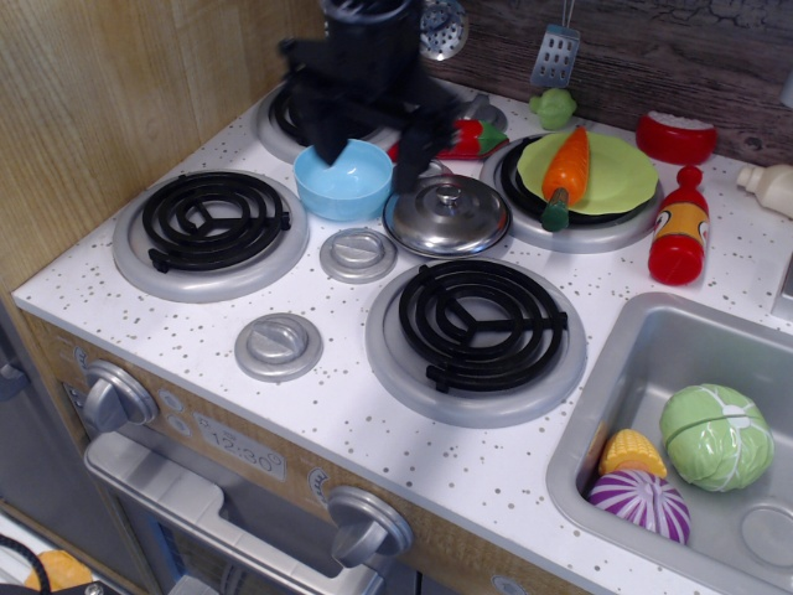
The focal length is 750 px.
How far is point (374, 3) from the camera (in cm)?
33.1
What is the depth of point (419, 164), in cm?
39.2
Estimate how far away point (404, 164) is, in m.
0.40
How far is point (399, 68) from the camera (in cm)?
37.7
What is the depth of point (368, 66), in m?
0.36
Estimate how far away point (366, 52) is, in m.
0.35
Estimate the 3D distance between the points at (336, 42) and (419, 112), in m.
0.05
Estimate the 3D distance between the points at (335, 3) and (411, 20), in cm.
4.6
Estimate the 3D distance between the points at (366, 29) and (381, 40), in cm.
0.8
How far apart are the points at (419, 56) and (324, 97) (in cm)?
5.5
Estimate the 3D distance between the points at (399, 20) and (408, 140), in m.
0.06
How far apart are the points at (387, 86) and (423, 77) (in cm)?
2.0
